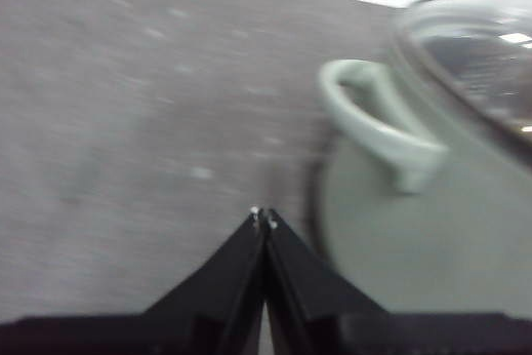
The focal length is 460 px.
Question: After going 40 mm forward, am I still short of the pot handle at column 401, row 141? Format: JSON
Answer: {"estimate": true}

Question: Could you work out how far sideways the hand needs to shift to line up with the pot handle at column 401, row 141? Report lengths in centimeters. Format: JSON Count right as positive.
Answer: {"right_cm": 5.4}

